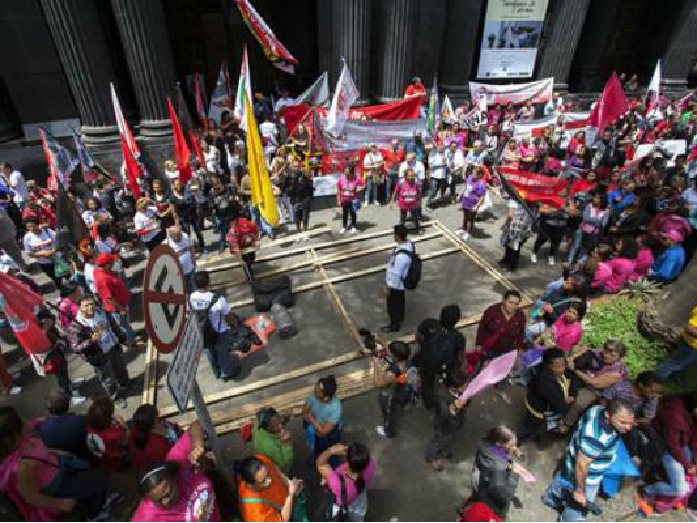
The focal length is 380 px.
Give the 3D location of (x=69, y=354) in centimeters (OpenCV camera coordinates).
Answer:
(-480, 161, 636)

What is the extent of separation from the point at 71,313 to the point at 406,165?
7965 millimetres

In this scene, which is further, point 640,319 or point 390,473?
point 640,319

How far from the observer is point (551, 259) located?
8715 mm

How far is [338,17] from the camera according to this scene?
13.4m

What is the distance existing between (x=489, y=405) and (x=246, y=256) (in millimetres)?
4997

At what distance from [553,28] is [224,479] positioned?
2183cm

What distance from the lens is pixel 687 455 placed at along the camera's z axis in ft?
13.3

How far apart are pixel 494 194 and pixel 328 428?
1067 centimetres

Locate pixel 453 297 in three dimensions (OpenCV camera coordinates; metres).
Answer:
(2.06, 0.72, 7.73)

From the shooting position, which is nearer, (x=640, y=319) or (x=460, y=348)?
(x=460, y=348)

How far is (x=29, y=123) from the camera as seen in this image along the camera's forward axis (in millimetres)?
11590

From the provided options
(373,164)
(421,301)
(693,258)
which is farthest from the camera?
(373,164)

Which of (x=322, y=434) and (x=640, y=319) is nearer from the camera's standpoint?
(x=322, y=434)

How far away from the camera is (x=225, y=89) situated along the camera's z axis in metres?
11.7

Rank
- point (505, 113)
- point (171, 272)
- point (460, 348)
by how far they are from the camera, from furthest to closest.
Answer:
point (505, 113)
point (460, 348)
point (171, 272)

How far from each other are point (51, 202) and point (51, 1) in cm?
588

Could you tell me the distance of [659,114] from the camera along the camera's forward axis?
1595 cm

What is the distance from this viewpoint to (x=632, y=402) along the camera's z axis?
4.53 meters

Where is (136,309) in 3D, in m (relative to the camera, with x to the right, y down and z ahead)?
(-4.22, 0.95, 7.43)

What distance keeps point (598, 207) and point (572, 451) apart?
528 centimetres

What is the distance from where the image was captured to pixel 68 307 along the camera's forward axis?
486cm

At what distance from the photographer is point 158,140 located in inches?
483
